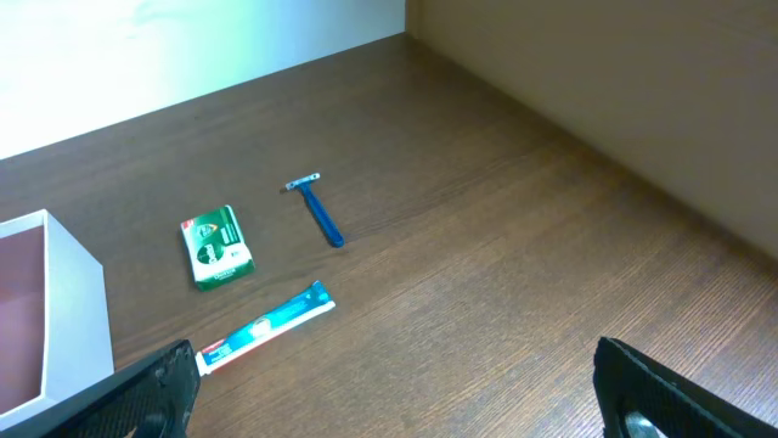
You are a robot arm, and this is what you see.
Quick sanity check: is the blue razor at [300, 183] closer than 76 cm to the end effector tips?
Yes.
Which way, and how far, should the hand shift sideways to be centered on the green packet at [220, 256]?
Estimate: 17.0 cm left.
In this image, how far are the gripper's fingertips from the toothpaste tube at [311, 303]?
30.1 cm, roughly.
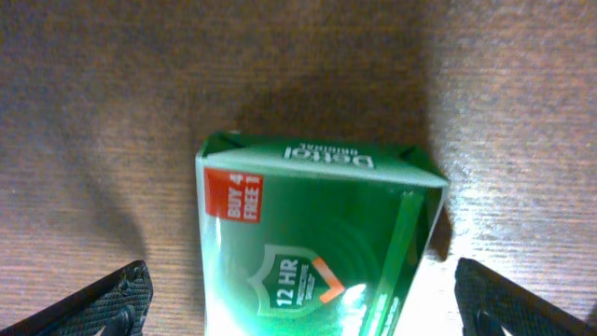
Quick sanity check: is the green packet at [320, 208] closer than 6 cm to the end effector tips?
Yes.
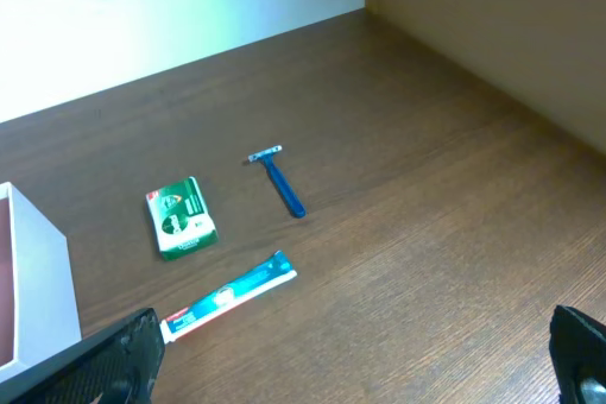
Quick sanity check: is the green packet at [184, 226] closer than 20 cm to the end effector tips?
No.
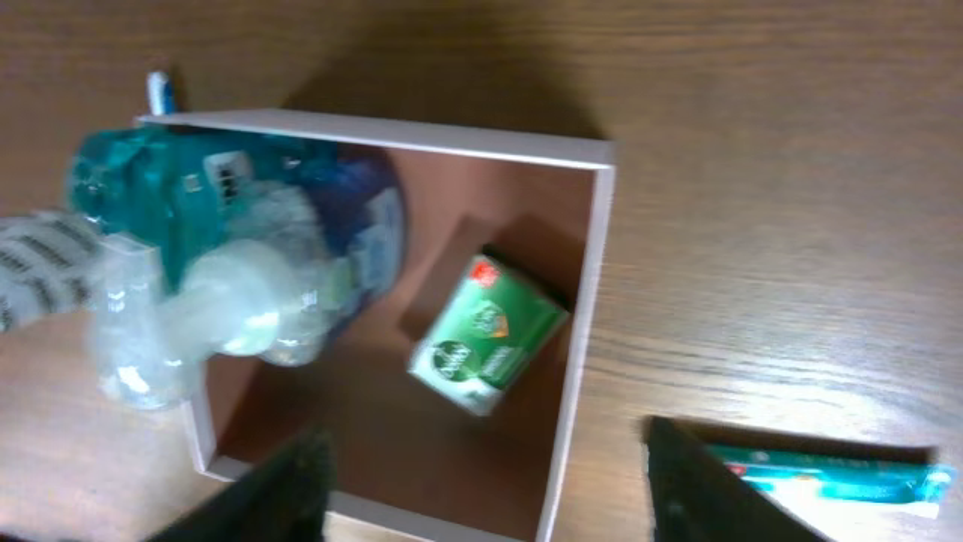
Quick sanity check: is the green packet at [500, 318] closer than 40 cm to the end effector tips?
Yes.
